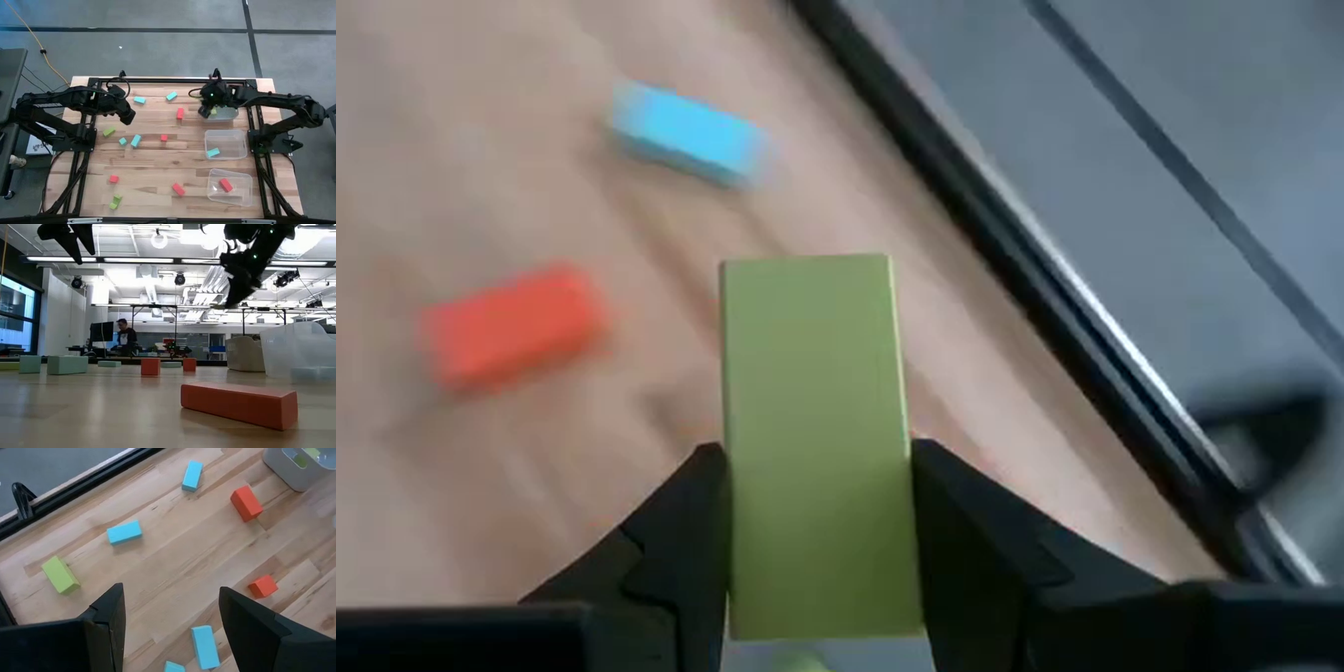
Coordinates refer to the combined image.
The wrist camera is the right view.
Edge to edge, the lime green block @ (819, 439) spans 0.028m.
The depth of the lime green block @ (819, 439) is 0.100m.
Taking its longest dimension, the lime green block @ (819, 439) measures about 0.059m.
